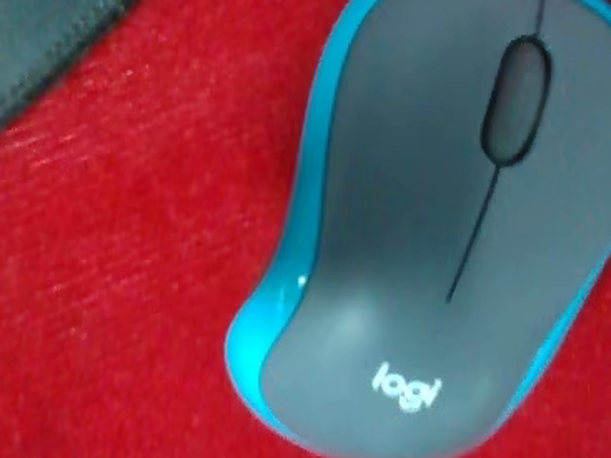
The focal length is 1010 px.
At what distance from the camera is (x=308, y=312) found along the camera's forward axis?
0.170m

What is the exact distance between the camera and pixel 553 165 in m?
0.164

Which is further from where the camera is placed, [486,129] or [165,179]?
[165,179]

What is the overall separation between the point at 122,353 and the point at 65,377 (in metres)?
0.013

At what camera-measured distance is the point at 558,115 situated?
0.538ft

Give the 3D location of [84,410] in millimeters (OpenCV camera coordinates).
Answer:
(-47, 39, 215)

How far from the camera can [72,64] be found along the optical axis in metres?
0.184

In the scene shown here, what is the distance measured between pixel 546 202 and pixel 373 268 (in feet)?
0.098

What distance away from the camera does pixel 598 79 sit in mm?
166

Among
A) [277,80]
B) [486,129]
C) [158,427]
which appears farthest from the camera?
[158,427]

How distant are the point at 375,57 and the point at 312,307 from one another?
42 millimetres

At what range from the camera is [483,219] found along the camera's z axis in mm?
163

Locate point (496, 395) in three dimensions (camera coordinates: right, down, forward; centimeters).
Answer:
(3.3, 2.9, 17.5)

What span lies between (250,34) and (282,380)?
0.205 ft

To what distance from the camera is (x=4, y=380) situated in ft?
0.695

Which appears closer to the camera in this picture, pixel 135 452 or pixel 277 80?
pixel 277 80

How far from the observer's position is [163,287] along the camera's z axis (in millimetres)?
204

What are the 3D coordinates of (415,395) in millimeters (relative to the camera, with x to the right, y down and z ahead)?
(18, 28, 171)

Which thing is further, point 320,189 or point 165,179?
point 165,179

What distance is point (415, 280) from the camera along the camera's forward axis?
6.45 inches

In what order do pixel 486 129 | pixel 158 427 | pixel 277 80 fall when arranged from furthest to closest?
pixel 158 427 > pixel 277 80 > pixel 486 129

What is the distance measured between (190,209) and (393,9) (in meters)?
0.058
